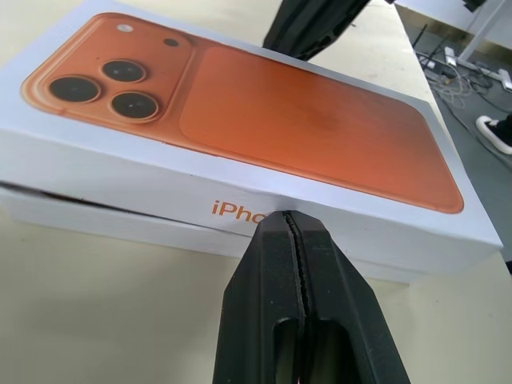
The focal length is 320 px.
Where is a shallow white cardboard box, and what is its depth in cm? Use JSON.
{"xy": [52, 154], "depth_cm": 8.7}
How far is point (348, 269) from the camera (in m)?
0.068
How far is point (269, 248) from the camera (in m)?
0.071
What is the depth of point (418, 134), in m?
0.140
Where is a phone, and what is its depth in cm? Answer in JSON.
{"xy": [132, 75], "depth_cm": 11.0}
